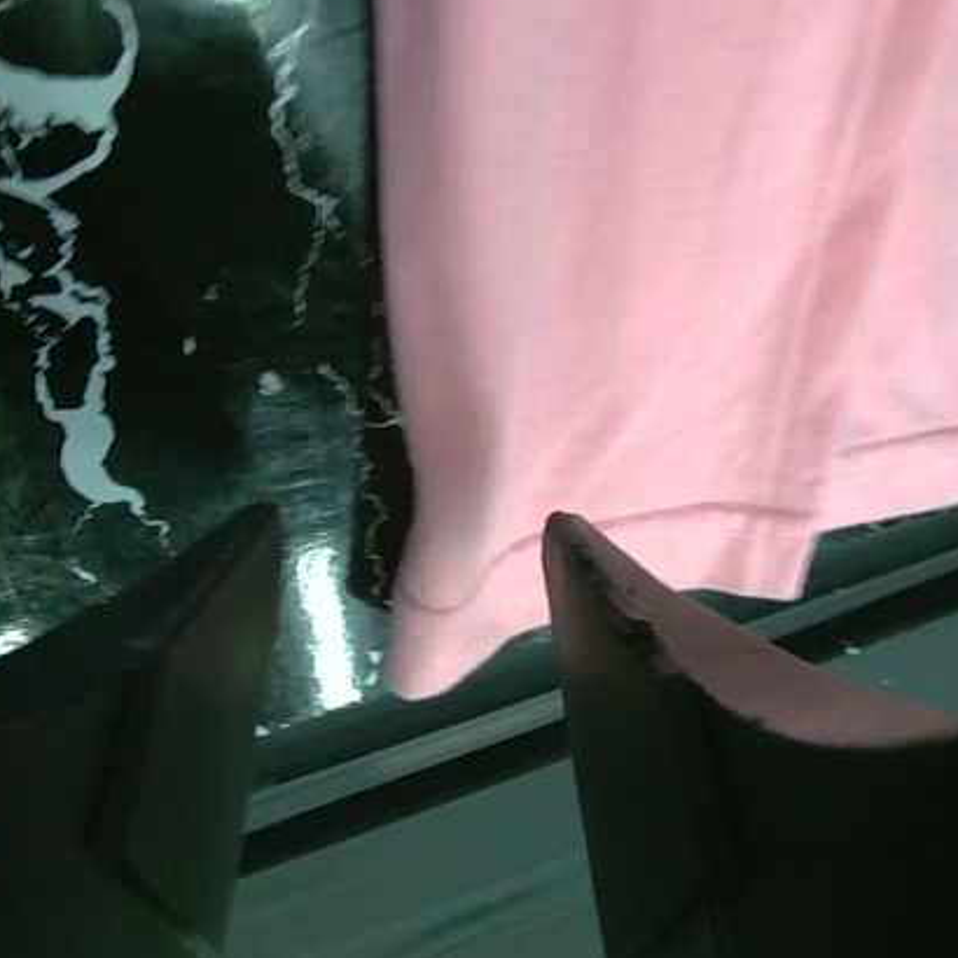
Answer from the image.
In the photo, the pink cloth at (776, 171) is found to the right of the gripper.
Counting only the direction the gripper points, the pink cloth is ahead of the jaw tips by 0.063 m.
